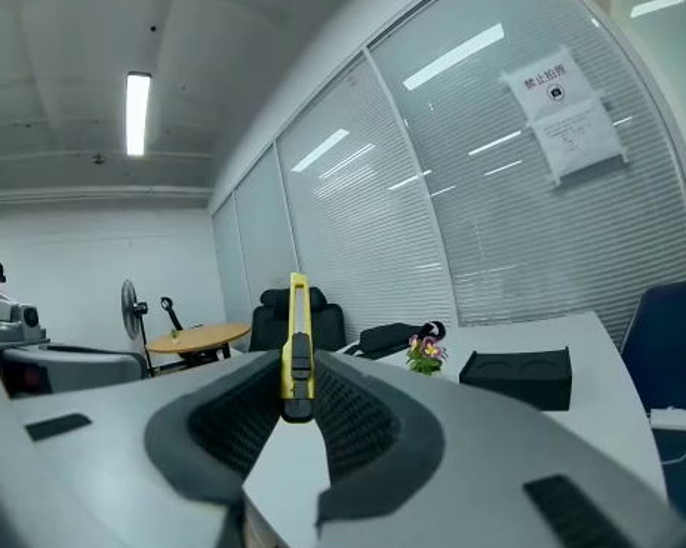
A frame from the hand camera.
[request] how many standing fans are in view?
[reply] There is one standing fan.
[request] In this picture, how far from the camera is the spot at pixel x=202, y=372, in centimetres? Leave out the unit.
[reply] 7
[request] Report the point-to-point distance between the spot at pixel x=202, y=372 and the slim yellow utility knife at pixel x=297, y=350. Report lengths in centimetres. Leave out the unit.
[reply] 5
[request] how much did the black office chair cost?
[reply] I can't tell the chair's price from a photo.
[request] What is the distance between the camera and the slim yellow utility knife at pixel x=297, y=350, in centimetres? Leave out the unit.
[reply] 12
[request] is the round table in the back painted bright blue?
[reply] No, its top is a light wood color.
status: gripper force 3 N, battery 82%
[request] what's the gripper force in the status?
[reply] 3 N
